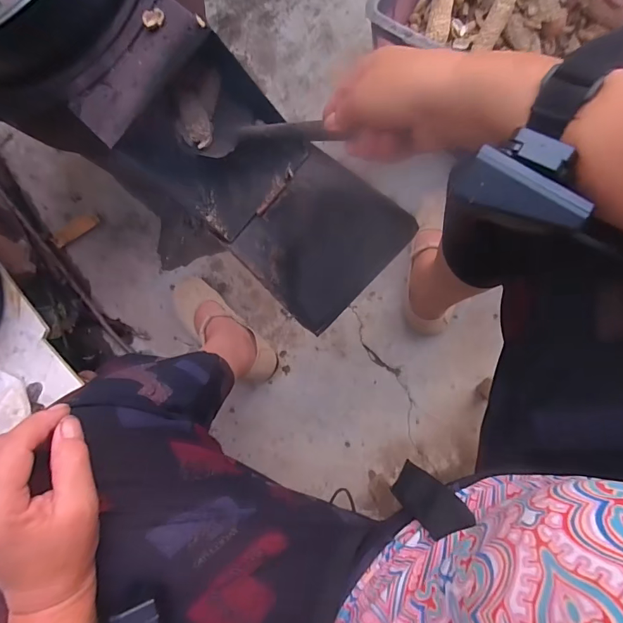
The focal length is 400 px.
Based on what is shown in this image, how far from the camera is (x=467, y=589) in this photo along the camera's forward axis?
0.192 metres

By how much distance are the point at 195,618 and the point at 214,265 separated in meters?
0.602

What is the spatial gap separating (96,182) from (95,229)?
0.319 feet

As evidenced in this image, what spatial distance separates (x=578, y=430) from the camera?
303mm

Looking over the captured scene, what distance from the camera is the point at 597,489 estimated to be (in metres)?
0.197

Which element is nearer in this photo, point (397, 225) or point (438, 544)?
point (438, 544)

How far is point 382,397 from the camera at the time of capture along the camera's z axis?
28.81 inches

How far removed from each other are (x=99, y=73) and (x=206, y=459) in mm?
445

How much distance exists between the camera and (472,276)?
1.511 feet

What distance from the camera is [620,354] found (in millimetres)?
282

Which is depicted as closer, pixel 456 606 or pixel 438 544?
pixel 456 606

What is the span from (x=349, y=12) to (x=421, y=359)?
0.687 meters

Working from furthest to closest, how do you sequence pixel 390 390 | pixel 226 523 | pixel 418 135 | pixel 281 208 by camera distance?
1. pixel 390 390
2. pixel 281 208
3. pixel 226 523
4. pixel 418 135

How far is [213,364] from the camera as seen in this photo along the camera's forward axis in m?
0.555

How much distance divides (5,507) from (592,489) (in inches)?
12.70

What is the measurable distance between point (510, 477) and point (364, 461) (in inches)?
18.28

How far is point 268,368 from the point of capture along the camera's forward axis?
72.5 centimetres

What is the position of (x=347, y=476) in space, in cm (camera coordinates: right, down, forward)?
(6.6, 29.9, 73.0)

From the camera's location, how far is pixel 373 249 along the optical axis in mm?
482

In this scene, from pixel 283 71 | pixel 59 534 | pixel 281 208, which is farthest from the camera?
pixel 283 71

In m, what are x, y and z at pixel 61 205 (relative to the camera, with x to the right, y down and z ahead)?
(-0.527, -0.224, 0.849)

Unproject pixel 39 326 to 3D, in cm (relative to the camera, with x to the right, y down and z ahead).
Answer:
(-45.7, 2.5, 67.7)
